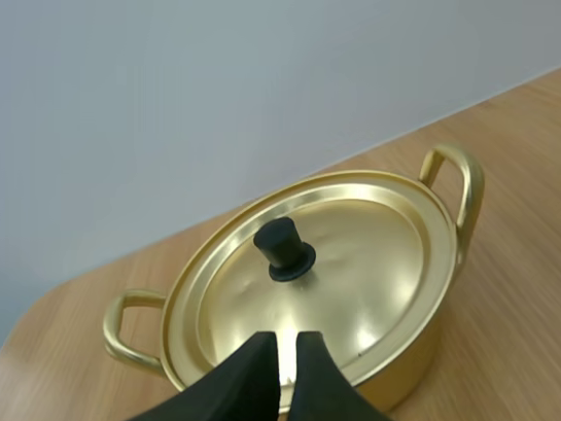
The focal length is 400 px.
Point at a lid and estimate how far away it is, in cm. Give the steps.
Location: (355, 268)
Edge pixels: (164, 365), (451, 221)
Size in the image = sqrt((451 - 164)^2 + (365 - 221)^2) = 321 px
True size ≈ 15.9 cm
Depth = focal length * true size / size in the image = 400 * 15.9 / 321 = 19.8 cm
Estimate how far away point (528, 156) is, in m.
0.33
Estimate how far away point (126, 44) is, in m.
0.33
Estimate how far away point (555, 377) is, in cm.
19.8
